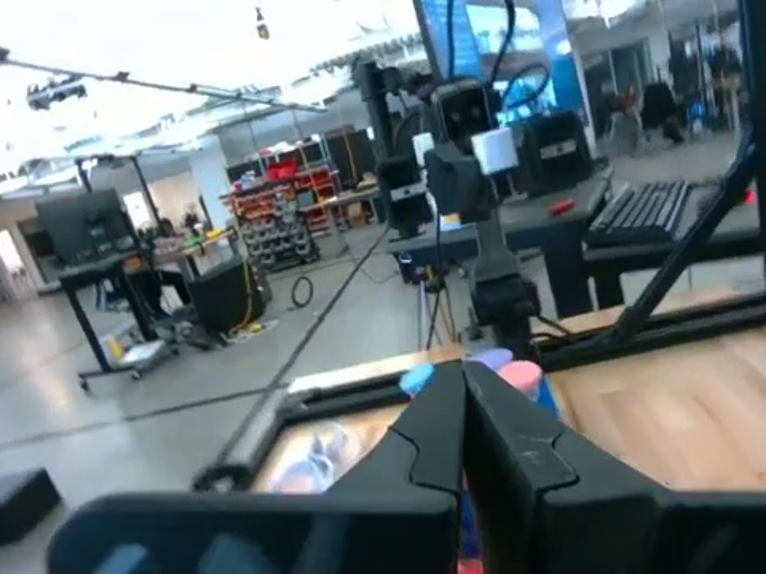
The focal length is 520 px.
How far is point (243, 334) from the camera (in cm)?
429.6
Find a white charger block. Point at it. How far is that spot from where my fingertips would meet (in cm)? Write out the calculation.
Where the fingertips would meet: pixel (462, 382), depth ~ 11.0 cm
White charger block: pixel (493, 144), depth ~ 38.2 cm
Forward = object depth - fingertip depth = 38.2 - 11.0 = 27.2 cm
Right of the fingertips ~ 4.8 cm
Down from the fingertips ~ -12.8 cm
Straight-line distance = sqrt(forward**2 + right**2 + down**2) = sqrt(27.2**2 + 4.8**2 + (-12.8)**2) = 30.4 cm
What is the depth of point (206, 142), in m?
4.951
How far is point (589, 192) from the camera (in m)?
1.131
